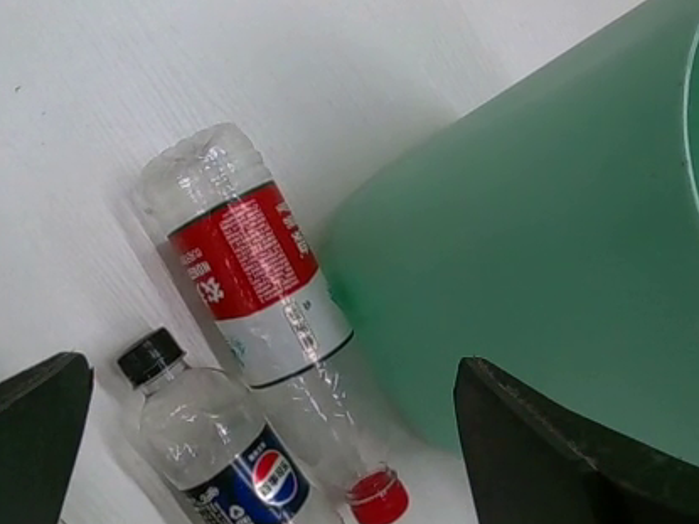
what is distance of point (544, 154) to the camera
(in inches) 8.0 inches
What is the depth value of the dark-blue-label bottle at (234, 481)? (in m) 0.305 metres
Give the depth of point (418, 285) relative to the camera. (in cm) 29.0 centimetres
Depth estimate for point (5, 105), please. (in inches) 13.0 inches
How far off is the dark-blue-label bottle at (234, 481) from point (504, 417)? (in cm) 21.9 centimetres
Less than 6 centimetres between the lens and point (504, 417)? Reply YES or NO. NO
